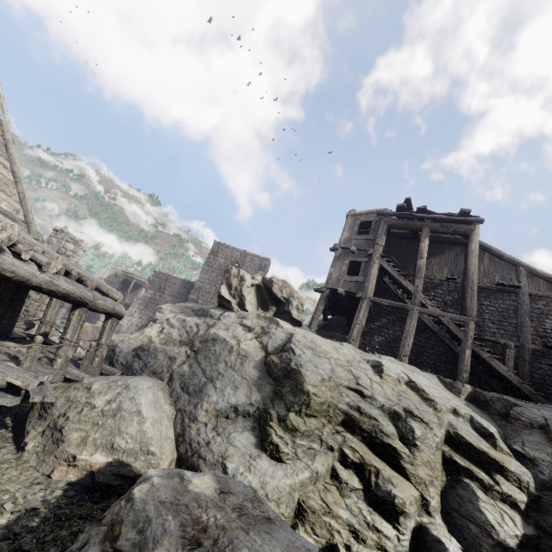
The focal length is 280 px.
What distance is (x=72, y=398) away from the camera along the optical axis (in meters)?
7.40

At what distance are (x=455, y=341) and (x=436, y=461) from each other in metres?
8.61

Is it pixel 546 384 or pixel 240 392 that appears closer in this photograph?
pixel 240 392

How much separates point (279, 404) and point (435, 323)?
10701 millimetres

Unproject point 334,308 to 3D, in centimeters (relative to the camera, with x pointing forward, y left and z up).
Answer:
(1780, -375, -209)

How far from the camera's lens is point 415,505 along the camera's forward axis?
6.51 metres

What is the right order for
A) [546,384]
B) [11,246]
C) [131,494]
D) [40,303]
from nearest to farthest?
[131,494] → [11,246] → [546,384] → [40,303]

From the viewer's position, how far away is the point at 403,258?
677 inches

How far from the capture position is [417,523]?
655cm

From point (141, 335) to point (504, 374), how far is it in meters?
15.4

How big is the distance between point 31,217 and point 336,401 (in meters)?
10.4

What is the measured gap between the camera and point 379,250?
15.5 meters

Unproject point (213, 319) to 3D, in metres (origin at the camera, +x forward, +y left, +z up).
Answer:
(11.56, 2.62, -1.82)

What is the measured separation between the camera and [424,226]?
15.2m

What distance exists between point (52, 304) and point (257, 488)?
389 inches

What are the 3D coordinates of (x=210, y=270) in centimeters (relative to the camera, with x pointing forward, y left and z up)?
(2697, 645, 55)

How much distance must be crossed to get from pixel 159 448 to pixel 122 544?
5336mm

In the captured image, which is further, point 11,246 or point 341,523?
point 341,523

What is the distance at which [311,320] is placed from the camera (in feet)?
49.5

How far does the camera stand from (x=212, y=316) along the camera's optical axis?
1177 cm

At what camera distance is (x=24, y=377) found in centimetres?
610

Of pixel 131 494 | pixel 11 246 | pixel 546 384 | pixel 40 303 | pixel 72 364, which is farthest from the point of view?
pixel 40 303

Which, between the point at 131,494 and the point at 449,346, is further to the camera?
the point at 449,346
